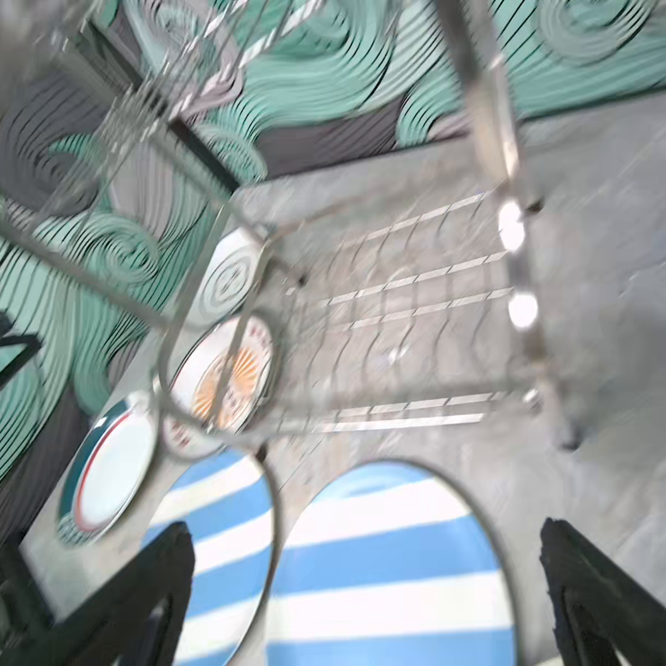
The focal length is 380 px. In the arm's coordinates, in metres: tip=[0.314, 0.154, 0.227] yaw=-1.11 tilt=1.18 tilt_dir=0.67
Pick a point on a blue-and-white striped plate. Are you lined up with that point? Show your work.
Blue-and-white striped plate: at (388, 584)
Where the gripper would land if lowered vertically: (513, 602)
Gap right in the image ≈ -0.091 m
Gap up in the image ≈ 0.015 m
Image right, in the arm's axes = (cos(yaw), sin(yaw)) = (cos(-1.11), sin(-1.11)) = (0.445, -0.896)
Image up, in the arm's axes = (-sin(yaw), cos(yaw)) = (0.896, 0.445)
Move = gap right × image right + gap up × image up = -0.091 × (0.445, -0.896) + 0.015 × (0.896, 0.445) = (-0.027, 0.088) m
Goal = tip + move = (0.314, 0.154) + (-0.027, 0.088) = (0.287, 0.242) m
Distance to move = √((-0.027)² + 0.088²) = 0.092 m
Lined up (within 0.02 m)? 0.092 ≥ 0.02, so no
